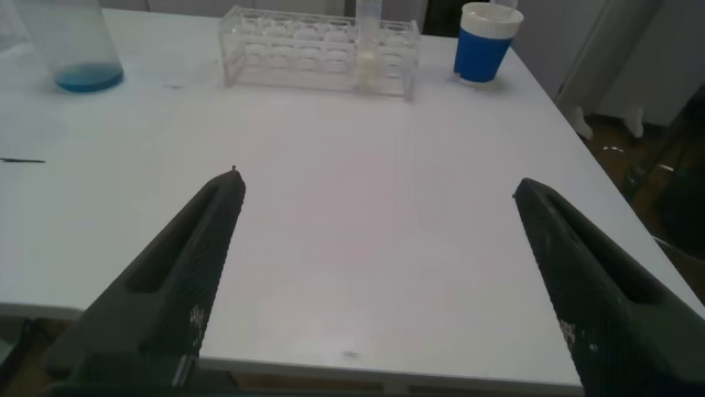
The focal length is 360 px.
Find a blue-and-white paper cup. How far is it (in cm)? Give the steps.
Position in the image: (488, 33)
Edge pixels: (458, 40), (508, 48)
Apparent size = √((508 − 458)² + (48 − 40)²) = 51 px
Real size ≈ 6.4 cm
Depth = focal length × real size ÷ apparent size = 360 × 6.4 ÷ 51 = 45.2 cm
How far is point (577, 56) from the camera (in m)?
1.395
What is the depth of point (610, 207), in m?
0.332
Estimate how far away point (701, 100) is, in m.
0.838
